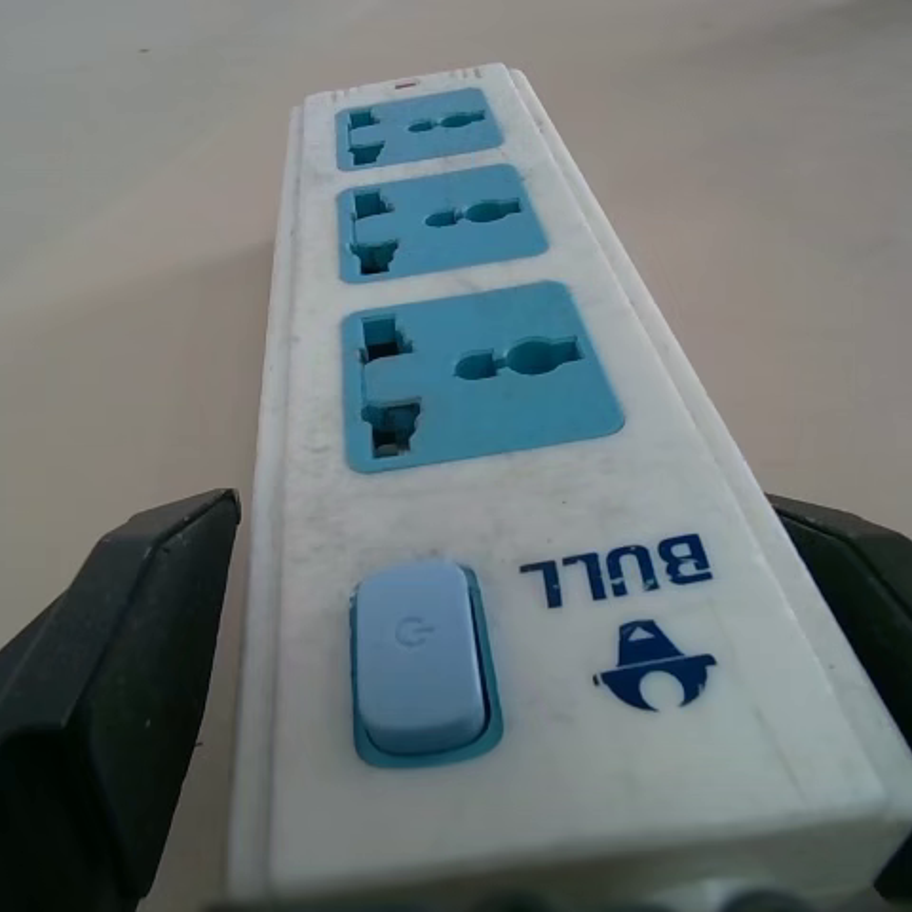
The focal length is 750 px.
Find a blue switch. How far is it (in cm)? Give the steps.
Location: (418, 658)
Endpoints: (407, 565), (425, 754)
Span in pixels = √((425 - 407)² + (754 - 565)²) = 190 px
Real span ≈ 1.8 cm
Depth = focal length × real span / span in pixels = 750 × 1.8 / 190 = 7.1 cm
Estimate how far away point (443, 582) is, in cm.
7.4
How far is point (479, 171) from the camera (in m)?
0.138
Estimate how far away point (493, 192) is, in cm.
13.1
